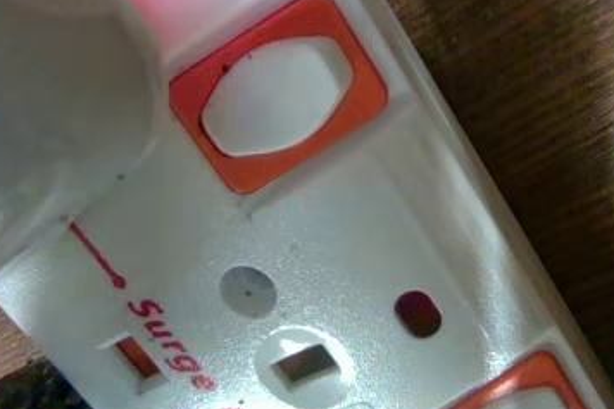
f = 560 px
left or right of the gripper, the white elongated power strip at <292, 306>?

left

